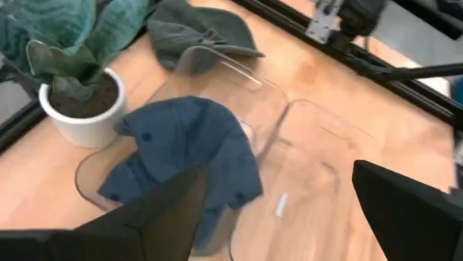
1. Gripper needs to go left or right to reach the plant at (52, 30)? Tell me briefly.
For the plant at (52, 30), it's left.
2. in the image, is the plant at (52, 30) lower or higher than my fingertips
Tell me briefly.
In the image, the plant at (52, 30) appears higher than the fingertips.
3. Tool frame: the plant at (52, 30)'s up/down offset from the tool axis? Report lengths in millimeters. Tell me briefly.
Jog 57mm up.
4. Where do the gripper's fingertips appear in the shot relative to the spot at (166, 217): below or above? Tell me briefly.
The gripper's fingertips appear above the spot at (166, 217) in the shot.
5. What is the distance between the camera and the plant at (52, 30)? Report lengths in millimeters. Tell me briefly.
It's about 262mm away.
